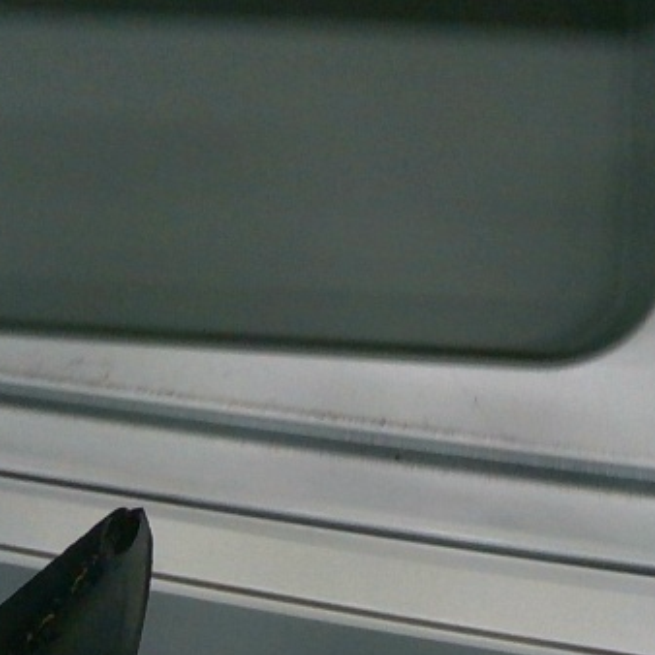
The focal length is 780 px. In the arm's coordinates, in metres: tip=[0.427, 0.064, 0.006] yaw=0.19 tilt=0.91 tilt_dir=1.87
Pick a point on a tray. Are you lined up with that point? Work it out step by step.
Tray: pixel (202, 146)
Spot straight below the gripper: (483, 592)
Gap right in the picture ≈ -0.080 m
Gap up in the picture ≈ 0.127 m
Picture right, in the arm's axes = (cos(yaw), sin(yaw)) = (cos(0.19), sin(0.19)) = (0.982, 0.189)
Picture up, in the arm's axes = (-sin(yaw), cos(yaw)) = (-0.189, 0.982)
Move = gap right × picture right + gap up × picture up = -0.080 × (0.982, 0.189) + 0.127 × (-0.189, 0.982) = (-0.103, 0.110) m
New position = tip + move = (0.427, 0.064) + (-0.103, 0.110) = (0.324, 0.174) m
Distance to move = √((-0.103)² + 0.110²) = 0.151 m
Lined up (within 0.02 m)? 0.151 ≥ 0.02, so no
